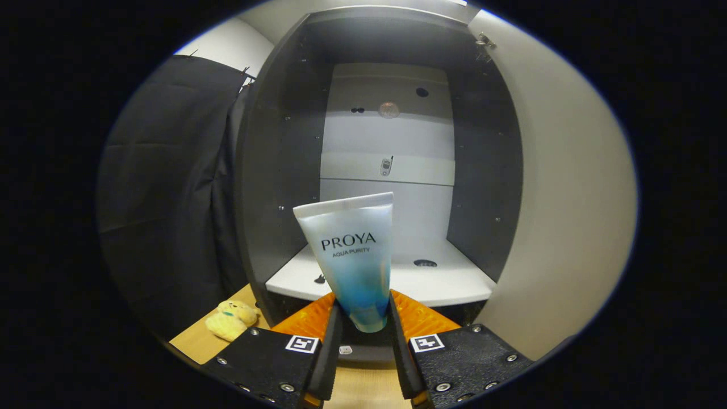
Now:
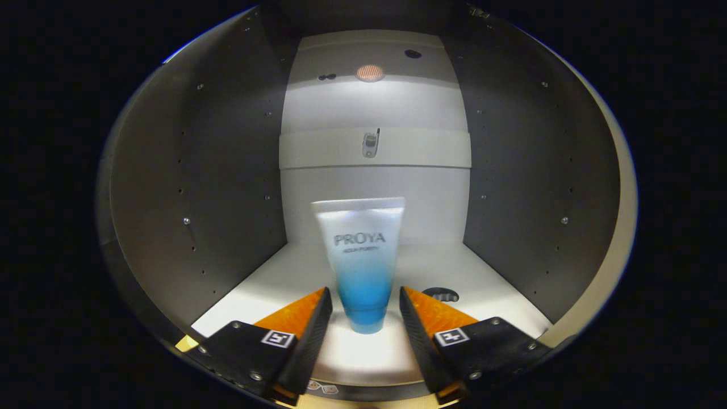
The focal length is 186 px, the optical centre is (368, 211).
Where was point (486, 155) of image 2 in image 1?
[464, 178]
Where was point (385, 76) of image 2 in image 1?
[400, 114]
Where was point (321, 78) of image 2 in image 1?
[353, 110]
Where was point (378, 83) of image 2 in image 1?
[394, 119]
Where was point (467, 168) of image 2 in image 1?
[451, 186]
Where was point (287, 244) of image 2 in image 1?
hidden
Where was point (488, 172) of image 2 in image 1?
[464, 190]
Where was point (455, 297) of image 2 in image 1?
[435, 265]
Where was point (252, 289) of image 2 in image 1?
[302, 257]
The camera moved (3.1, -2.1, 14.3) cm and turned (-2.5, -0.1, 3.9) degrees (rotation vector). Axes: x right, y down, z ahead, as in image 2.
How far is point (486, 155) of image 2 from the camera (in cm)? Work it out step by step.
In image 1: (464, 178)
Lens distortion: too large to triangulate
Depth ≈ 23.3 cm
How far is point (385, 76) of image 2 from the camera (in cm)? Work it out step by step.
In image 1: (400, 114)
Lens distortion: too large to triangulate
Depth ≈ 26.4 cm
